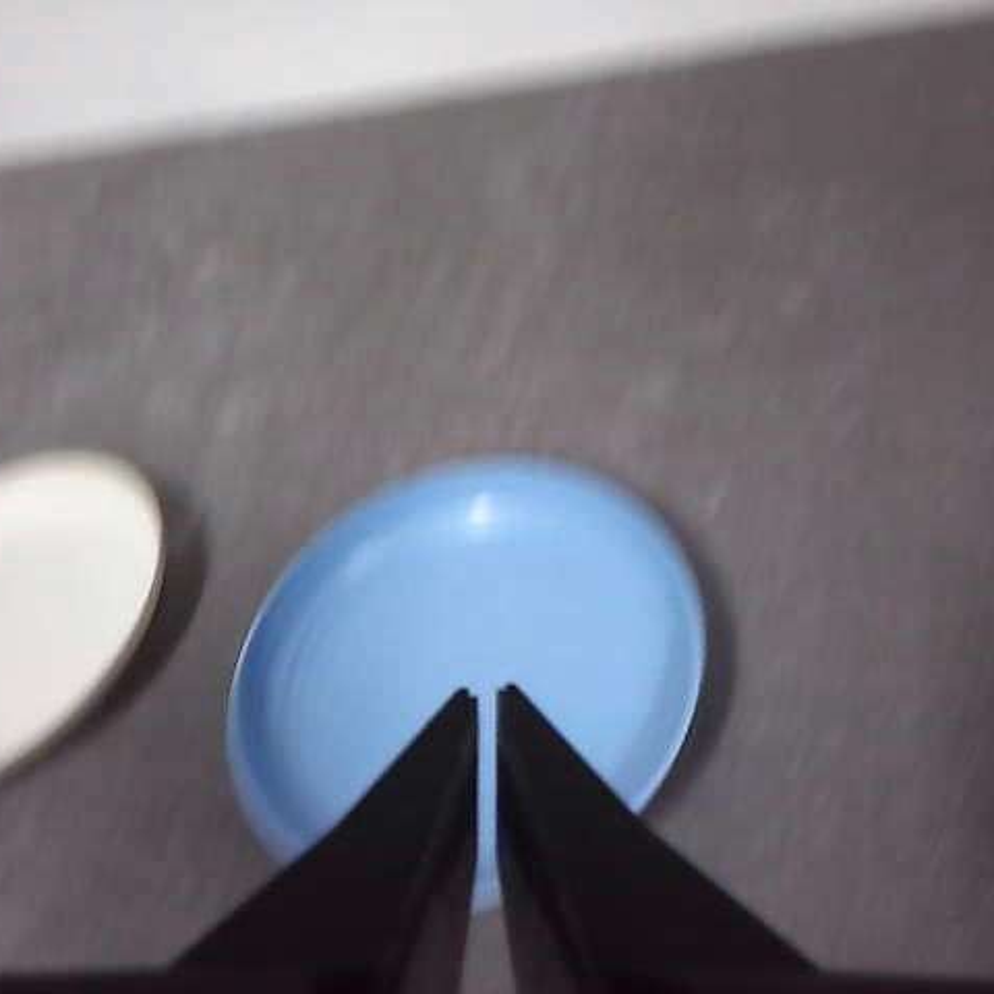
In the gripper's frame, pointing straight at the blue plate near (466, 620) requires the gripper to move down.
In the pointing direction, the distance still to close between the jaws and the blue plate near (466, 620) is 26 centimeters.
